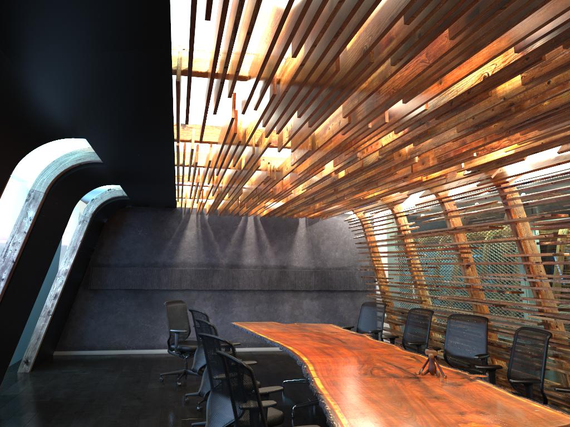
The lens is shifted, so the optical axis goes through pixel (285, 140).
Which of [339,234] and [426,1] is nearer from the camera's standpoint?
[426,1]

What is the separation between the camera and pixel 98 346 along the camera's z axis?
10.1m

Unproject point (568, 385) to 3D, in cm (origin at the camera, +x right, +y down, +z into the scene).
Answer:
(312, 270, 537)

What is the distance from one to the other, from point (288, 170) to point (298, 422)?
3.02 metres

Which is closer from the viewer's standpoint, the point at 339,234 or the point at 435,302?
the point at 435,302

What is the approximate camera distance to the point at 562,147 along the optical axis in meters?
4.52

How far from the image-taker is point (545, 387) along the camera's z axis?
563 cm

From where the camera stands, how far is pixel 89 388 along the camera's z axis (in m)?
7.28

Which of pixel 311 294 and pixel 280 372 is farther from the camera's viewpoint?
pixel 311 294

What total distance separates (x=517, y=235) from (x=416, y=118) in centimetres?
290

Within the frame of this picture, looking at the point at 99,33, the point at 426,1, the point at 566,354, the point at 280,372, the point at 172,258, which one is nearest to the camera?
the point at 426,1

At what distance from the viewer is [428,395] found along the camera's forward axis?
13.0 feet

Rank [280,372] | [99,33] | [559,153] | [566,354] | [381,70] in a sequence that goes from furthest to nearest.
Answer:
[280,372]
[566,354]
[559,153]
[381,70]
[99,33]

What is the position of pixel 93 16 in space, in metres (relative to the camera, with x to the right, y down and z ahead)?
(-0.99, -0.64, 2.52)

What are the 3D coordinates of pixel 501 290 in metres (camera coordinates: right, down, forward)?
(2.65, 1.84, 5.97)

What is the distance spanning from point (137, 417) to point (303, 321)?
5627 millimetres

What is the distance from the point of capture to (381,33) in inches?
92.8

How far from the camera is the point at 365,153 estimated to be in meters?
4.95

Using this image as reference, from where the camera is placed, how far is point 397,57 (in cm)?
264

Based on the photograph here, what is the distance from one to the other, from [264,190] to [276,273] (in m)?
4.31

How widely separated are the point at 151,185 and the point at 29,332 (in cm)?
484

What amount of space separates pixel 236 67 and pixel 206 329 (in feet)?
12.1

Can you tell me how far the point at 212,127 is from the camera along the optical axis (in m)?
5.23
